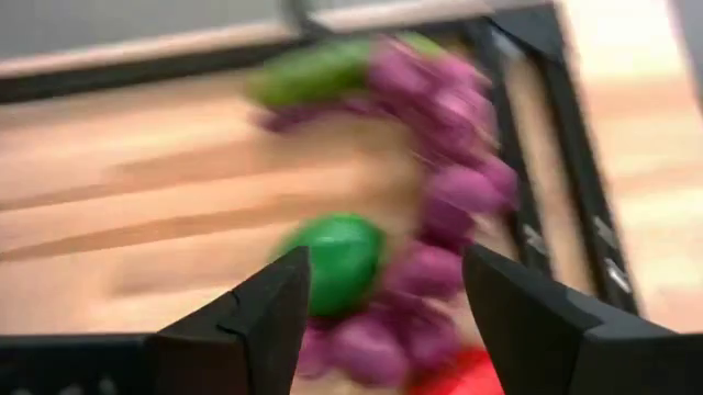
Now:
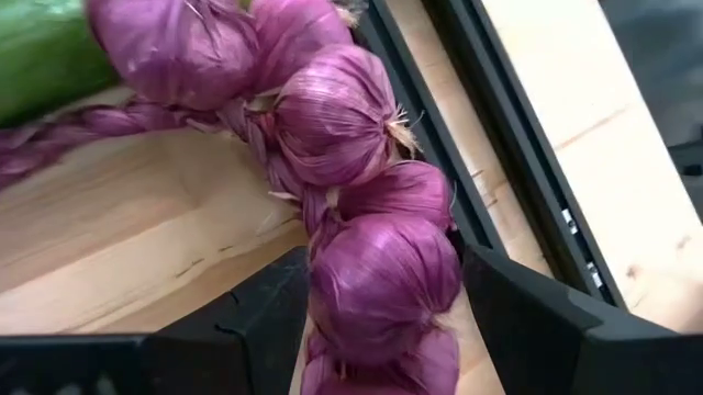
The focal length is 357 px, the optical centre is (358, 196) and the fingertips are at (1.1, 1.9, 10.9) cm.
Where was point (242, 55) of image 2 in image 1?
[421, 87]
